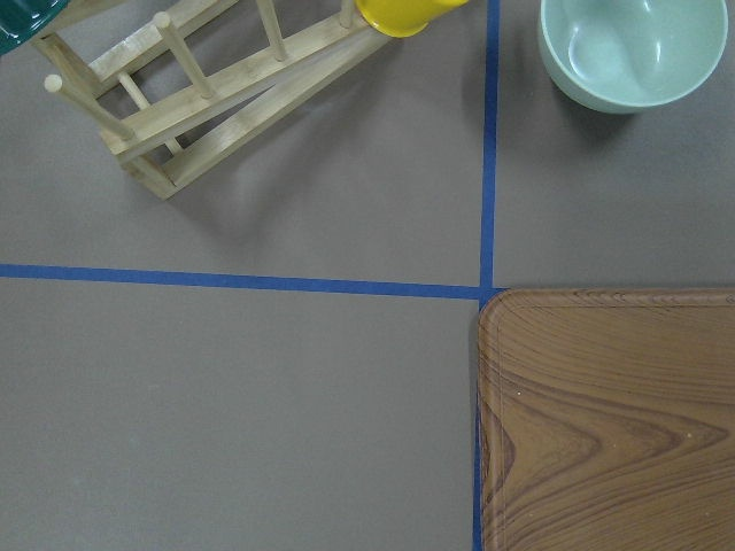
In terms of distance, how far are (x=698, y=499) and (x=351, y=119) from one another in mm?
390

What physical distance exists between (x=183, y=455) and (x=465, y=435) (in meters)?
0.21

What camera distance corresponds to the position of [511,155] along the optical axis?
427 mm

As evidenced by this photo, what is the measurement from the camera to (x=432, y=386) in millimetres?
408

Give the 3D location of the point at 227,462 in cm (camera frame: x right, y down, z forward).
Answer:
(-10.5, 13.8, 40.2)

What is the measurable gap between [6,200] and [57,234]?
0.05m

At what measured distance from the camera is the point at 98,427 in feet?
1.33

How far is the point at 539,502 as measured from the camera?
38.9 centimetres

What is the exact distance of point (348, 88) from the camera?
43.3 cm

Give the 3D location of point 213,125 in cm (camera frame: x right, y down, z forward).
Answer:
(-12.4, -12.2, 42.7)

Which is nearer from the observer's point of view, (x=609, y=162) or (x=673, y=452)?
(x=673, y=452)

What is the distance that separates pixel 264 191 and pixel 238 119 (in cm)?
5.8

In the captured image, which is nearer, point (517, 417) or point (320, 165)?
point (517, 417)

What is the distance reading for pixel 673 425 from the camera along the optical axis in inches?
15.57

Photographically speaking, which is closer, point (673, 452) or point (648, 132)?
point (673, 452)

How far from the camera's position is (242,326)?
1.355 feet

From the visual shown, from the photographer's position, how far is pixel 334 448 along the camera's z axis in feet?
1.32

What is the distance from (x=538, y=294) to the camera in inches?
15.98

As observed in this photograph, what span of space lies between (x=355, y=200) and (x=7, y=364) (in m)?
0.30

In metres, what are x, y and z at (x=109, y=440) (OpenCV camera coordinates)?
(-0.195, 0.122, 0.404)

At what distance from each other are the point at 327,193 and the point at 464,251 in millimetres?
117
